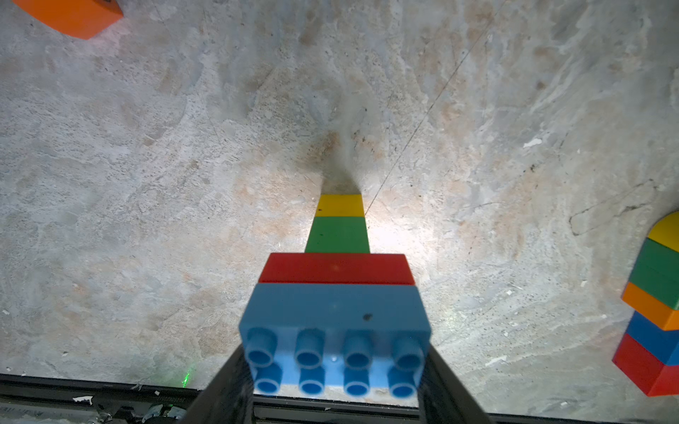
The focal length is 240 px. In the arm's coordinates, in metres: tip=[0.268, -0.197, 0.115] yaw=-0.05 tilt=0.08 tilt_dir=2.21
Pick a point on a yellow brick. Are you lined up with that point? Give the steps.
Yellow brick: pixel (336, 205)
Going straight down, the gripper lands at: (335, 351)
Gap right in the image ≈ -0.004 m
Gap up in the image ≈ 0.025 m
Image right, in the arm's axes = (cos(yaw), sin(yaw)) = (cos(-0.05), sin(-0.05)) = (0.999, -0.050)
Image up, in the arm's axes = (-sin(yaw), cos(yaw)) = (0.050, 0.999)
Move = gap right * image right + gap up * image up = -0.004 * (0.999, -0.050) + 0.025 * (0.050, 0.999) = (-0.003, 0.025) m
Goal = tip + move = (0.268, -0.197) + (-0.003, 0.025) = (0.265, -0.172) m
Distance to move = sqrt((-0.003)^2 + 0.025^2) = 0.025 m
Lined up (within 0.02 m)? 0.025 >= 0.02, so no
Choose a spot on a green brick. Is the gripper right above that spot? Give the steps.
Green brick: pixel (338, 234)
Going straight down, the gripper lands at: (335, 351)
Gap right in the image ≈ -0.001 m
Gap up in the image ≈ 0.021 m
Image right, in the arm's axes = (cos(yaw), sin(yaw)) = (cos(-0.05), sin(-0.05)) = (0.999, -0.050)
Image up, in the arm's axes = (-sin(yaw), cos(yaw)) = (0.050, 0.999)
Move = gap right * image right + gap up * image up = -0.001 * (0.999, -0.050) + 0.021 * (0.050, 0.999) = (0.000, 0.021) m
Goal = tip + move = (0.268, -0.197) + (0.000, 0.021) = (0.268, -0.176) m
Distance to move = sqrt(0.000^2 + 0.021^2) = 0.021 m
Lined up (within 0.02 m)? 0.021 >= 0.02, so no
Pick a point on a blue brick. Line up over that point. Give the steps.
Blue brick: pixel (343, 327)
Going straight down, the gripper lands at: (335, 351)
Gap right in the image ≈ 0.003 m
Gap up in the image ≈ 0.024 m
Image right, in the arm's axes = (cos(yaw), sin(yaw)) = (cos(-0.05), sin(-0.05)) = (0.999, -0.050)
Image up, in the arm's axes = (-sin(yaw), cos(yaw)) = (0.050, 0.999)
Move = gap right * image right + gap up * image up = 0.003 * (0.999, -0.050) + 0.024 * (0.050, 0.999) = (0.004, 0.024) m
Goal = tip + move = (0.268, -0.197) + (0.004, 0.024) = (0.272, -0.173) m
Distance to move = sqrt(0.004^2 + 0.024^2) = 0.024 m
Lined up before moving (within 0.02 m)? 0.024 >= 0.02, so no
